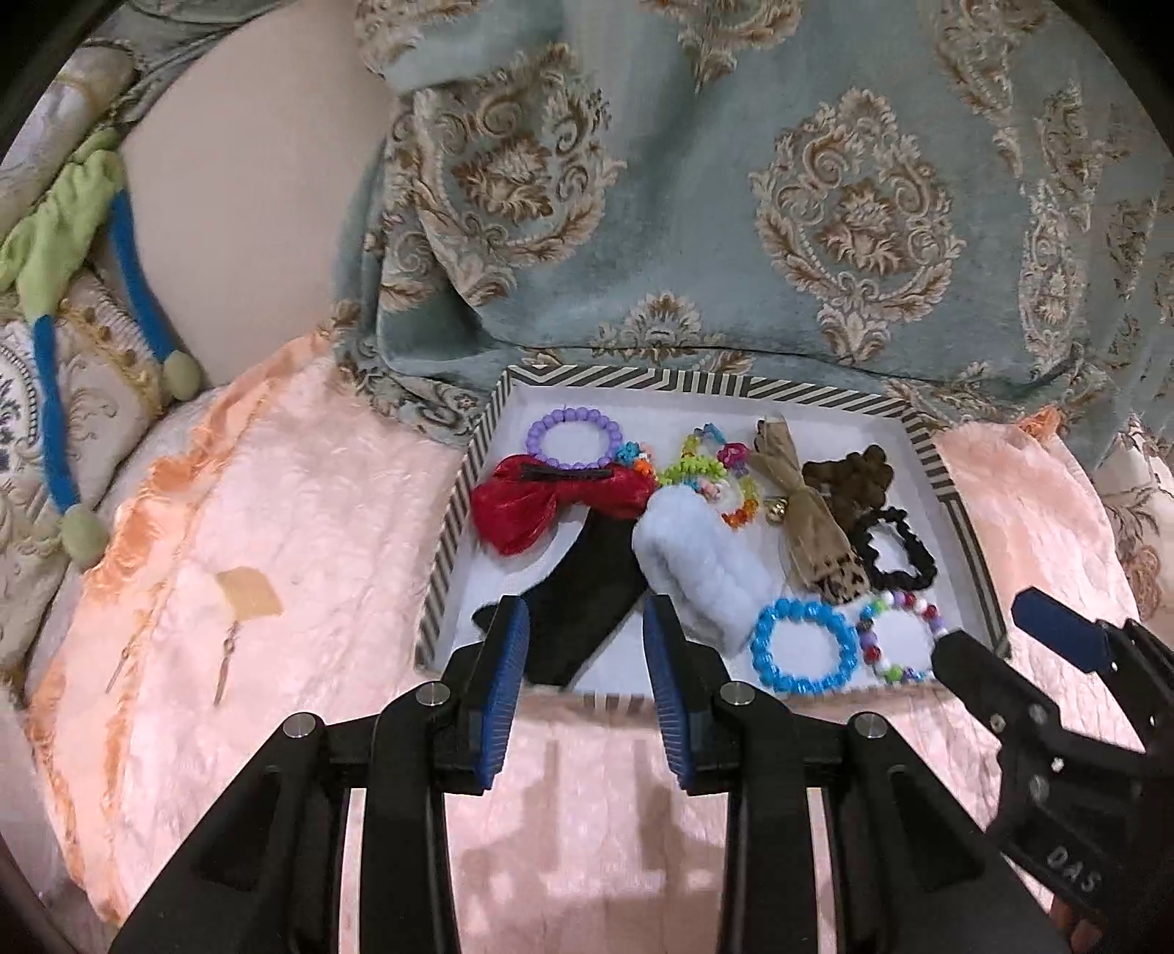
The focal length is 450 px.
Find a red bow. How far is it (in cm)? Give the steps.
Position in the image: (515, 505)
Edges: (473, 517), (632, 469)
Span in the image = √((632 - 473)² + (517 - 469)²) = 166 px
Actual span ≈ 9.8 cm
Depth = focal length × actual span / span in the image = 450 × 9.8 / 166 = 26.6 cm
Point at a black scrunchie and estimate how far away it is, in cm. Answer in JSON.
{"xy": [862, 534], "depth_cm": 25.2}
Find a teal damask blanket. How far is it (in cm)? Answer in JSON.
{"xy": [886, 203], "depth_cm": 26.5}
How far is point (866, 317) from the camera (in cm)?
31.7
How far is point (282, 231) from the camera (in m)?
0.354
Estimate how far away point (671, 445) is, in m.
0.310
